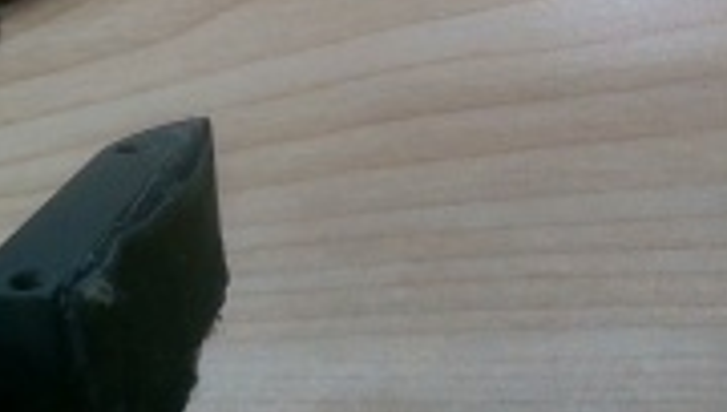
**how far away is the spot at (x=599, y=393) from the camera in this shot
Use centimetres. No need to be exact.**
Roughly 12 centimetres

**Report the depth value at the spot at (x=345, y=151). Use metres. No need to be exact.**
Roughly 0.15 metres

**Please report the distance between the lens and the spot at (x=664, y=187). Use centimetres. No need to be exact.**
Roughly 13 centimetres

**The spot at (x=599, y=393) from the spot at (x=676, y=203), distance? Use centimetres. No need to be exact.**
Roughly 3 centimetres

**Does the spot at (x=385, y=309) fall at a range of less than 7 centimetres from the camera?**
Nope

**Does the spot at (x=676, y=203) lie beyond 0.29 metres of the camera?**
Nope

